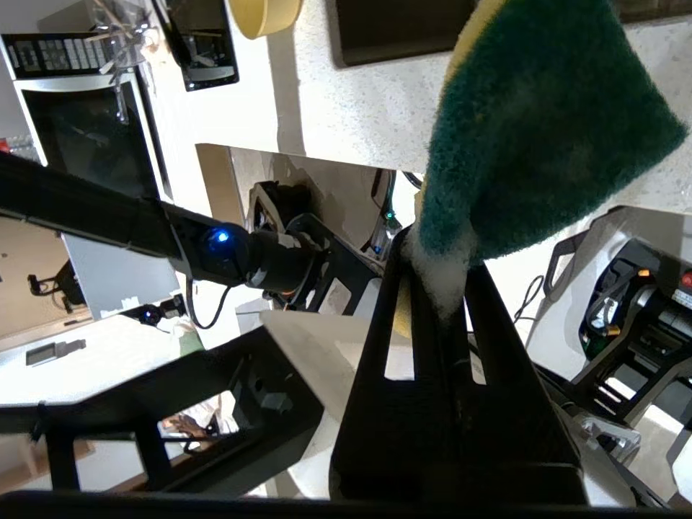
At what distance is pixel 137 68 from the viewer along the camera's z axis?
1258mm

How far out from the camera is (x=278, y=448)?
0.270 metres

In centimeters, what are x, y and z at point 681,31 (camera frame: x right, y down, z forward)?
(16.5, -11.3, 21.2)

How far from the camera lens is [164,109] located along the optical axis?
123.9 centimetres

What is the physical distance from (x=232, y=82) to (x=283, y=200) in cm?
172.4

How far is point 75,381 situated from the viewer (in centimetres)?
321.7

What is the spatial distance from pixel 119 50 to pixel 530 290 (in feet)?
3.772

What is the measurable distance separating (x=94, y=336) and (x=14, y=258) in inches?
27.19

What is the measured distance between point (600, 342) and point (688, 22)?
37.03 inches

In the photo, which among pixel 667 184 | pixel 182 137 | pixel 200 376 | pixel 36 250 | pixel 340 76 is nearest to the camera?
pixel 667 184

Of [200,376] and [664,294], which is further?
[664,294]

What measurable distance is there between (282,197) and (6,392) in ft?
7.207

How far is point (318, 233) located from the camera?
2.333ft

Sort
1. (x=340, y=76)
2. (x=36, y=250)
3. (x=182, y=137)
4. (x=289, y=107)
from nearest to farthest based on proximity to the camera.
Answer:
(x=340, y=76) < (x=289, y=107) < (x=182, y=137) < (x=36, y=250)

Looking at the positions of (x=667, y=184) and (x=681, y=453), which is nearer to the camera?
(x=667, y=184)

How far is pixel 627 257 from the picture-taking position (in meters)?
0.894

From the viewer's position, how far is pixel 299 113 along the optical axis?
0.591 metres

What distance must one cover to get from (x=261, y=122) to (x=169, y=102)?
1.956ft

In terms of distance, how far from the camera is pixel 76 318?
3362 mm

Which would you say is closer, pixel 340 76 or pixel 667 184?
pixel 667 184

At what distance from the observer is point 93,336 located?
131.40 inches

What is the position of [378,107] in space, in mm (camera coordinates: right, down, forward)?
(32, -147, 445)

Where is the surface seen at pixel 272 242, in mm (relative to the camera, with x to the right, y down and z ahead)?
(-100, -24, 652)
